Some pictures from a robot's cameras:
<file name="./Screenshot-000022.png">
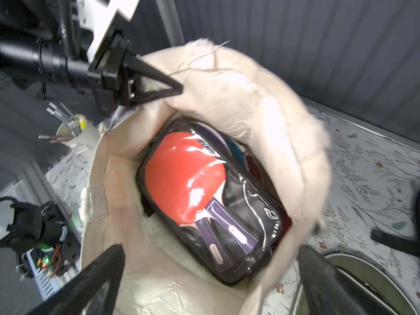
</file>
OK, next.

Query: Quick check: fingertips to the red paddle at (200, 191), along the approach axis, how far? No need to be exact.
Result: around 8 inches
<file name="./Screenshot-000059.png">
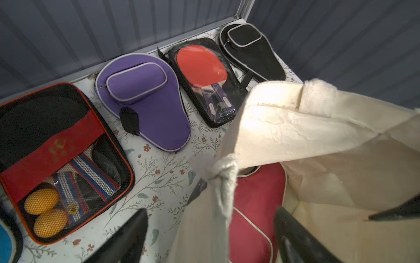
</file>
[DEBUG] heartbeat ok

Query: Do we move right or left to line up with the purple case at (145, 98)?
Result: left
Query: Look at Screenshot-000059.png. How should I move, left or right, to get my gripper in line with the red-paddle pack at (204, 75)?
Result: left
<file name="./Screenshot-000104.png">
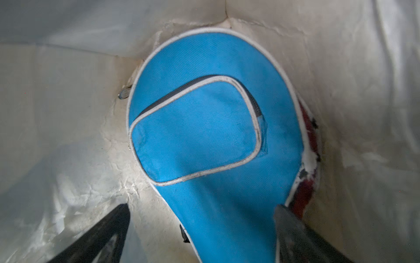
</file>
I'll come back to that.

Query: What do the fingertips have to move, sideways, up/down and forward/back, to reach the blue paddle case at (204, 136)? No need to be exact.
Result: left 0 inches, up 1 inch, forward 2 inches
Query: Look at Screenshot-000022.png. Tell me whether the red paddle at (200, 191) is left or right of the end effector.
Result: left
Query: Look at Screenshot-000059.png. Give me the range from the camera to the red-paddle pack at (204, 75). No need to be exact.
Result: around 17 inches
